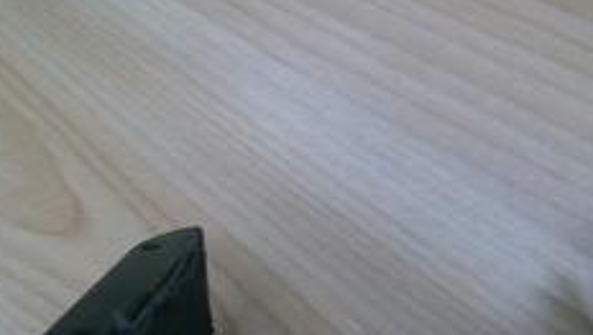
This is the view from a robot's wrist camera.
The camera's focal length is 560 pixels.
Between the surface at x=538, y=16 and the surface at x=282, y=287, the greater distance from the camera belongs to the surface at x=538, y=16.
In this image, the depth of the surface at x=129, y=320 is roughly 2.5 in.
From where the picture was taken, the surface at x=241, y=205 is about 4.6 in away.
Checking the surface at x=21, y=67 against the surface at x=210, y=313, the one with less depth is the surface at x=210, y=313.
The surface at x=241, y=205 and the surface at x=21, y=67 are 2.5 in apart.
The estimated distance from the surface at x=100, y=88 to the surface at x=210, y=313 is 2.3 in.
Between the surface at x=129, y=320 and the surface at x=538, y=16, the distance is 4.5 in.
